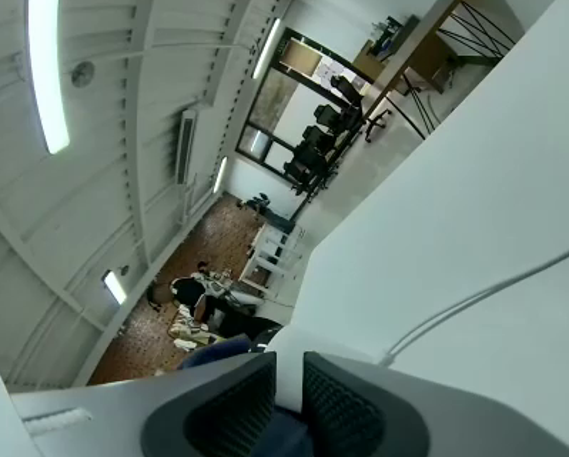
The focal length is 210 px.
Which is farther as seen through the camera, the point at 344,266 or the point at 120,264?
the point at 120,264

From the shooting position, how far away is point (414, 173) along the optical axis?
294mm

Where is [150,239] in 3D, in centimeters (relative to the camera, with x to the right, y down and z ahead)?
(-271.6, 17.7, 400.5)

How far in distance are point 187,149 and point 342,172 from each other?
274.4 centimetres

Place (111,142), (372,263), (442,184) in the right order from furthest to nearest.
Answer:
(111,142) > (372,263) > (442,184)

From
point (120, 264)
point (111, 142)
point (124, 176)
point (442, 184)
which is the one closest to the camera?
point (442, 184)

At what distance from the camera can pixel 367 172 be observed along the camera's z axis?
2835mm

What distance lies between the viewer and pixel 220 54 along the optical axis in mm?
2879

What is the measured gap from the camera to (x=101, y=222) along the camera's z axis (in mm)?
2495

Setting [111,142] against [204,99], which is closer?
[111,142]

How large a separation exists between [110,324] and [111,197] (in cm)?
261.0

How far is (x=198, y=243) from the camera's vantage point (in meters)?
4.80

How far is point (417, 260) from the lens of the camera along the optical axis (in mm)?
201

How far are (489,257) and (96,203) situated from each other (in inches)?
129.69

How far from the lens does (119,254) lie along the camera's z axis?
3258mm

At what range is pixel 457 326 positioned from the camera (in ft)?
0.40

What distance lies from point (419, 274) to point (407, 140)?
2.52m

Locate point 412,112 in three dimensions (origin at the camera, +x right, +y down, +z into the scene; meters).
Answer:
(1.557, -1.466, 2.280)

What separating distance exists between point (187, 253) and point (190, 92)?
125.22 inches

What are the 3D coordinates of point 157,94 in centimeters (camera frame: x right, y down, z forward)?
(-159.8, -170.9, 232.5)

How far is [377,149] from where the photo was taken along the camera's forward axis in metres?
2.90

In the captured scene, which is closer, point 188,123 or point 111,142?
point 111,142

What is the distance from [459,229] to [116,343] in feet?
16.58
